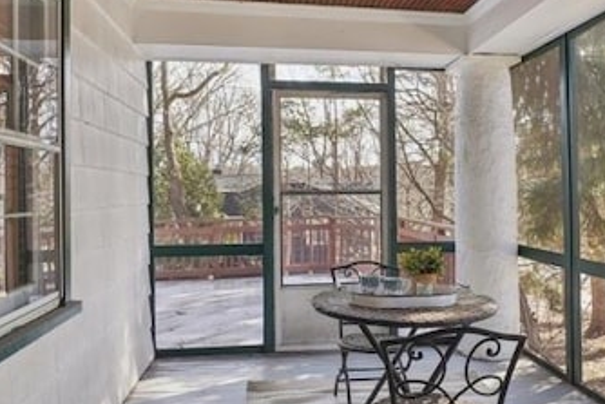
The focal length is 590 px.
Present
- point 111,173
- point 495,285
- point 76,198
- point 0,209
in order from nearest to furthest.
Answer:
point 0,209, point 76,198, point 111,173, point 495,285

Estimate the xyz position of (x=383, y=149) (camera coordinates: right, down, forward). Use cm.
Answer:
(74, -48, 535)

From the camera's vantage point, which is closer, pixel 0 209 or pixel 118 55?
pixel 0 209

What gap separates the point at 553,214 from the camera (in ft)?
13.9

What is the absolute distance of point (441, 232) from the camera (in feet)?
17.7

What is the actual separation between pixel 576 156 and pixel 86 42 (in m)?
3.14

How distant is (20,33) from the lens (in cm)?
258

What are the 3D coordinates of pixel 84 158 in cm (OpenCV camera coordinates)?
(-114, -23, 326)

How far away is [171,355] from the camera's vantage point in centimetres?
510

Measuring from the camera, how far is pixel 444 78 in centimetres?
535

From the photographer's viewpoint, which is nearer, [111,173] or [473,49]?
[111,173]

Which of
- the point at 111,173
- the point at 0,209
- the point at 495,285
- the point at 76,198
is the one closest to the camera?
the point at 0,209

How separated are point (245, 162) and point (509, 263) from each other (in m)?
2.37

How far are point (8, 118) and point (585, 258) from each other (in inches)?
134

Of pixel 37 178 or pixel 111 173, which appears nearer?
pixel 37 178

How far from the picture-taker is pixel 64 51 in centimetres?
293

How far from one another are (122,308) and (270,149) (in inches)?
73.2

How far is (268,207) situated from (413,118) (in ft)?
5.12

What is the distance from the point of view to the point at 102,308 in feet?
11.8

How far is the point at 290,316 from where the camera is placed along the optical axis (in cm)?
521

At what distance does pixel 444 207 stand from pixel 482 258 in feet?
2.85

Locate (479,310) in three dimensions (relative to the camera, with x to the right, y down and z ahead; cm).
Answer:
(83, 51, 272)

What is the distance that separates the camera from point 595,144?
3.69 metres
